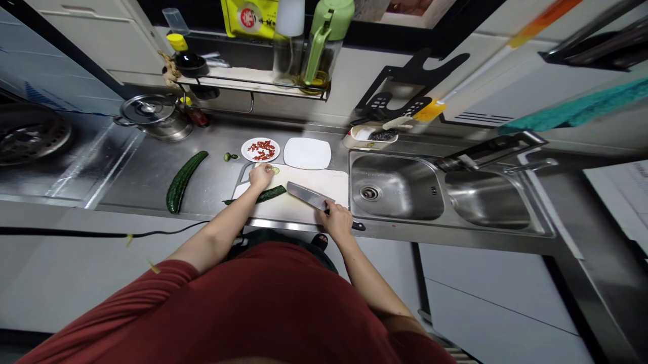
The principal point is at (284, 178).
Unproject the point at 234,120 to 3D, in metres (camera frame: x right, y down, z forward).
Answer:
(-0.218, -0.339, 0.701)

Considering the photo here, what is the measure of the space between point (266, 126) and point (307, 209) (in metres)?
0.493

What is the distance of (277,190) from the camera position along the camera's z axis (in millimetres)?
517

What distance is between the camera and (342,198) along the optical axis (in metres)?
0.554

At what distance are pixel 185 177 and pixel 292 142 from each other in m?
0.418

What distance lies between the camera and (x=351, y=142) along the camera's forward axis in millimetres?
634

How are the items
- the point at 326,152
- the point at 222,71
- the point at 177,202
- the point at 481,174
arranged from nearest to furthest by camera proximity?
the point at 222,71, the point at 177,202, the point at 326,152, the point at 481,174

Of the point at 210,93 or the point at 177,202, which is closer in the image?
the point at 210,93

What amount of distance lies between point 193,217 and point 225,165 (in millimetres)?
260

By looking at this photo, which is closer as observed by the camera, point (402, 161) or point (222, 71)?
point (222, 71)

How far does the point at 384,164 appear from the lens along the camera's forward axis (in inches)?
31.61

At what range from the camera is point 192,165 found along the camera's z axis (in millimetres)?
568

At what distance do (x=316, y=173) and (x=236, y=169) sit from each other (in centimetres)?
29.7

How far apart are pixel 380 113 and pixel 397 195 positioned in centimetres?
53.9

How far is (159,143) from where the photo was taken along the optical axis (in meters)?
0.634

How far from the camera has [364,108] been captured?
49.6 cm

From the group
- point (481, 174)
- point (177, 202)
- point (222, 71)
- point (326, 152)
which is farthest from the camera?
point (481, 174)

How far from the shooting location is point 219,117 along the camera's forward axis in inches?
27.49

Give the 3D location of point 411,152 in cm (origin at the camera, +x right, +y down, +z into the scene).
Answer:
(54.8, -15.4, 69.7)

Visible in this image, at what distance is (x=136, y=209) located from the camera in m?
0.518

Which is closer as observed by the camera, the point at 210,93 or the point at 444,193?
the point at 210,93

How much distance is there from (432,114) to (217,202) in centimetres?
78.3

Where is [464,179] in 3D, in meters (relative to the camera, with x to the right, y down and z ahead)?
(0.871, 0.002, 0.779)
